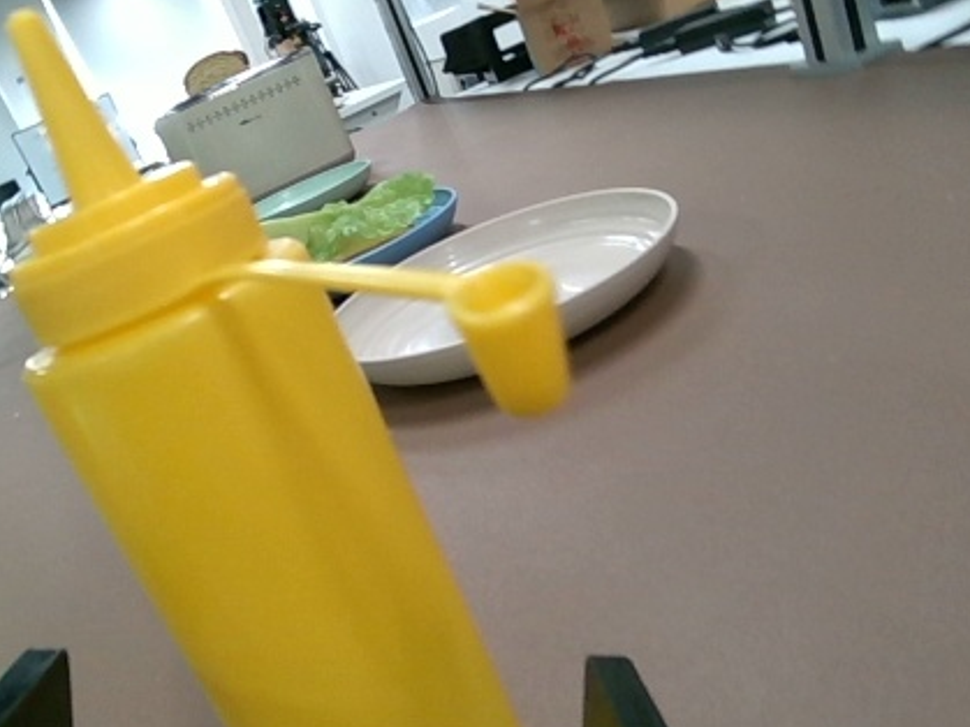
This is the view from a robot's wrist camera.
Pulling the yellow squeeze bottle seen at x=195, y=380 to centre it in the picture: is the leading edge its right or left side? Right
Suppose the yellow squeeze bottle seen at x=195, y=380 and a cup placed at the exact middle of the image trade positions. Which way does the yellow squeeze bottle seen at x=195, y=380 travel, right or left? Right
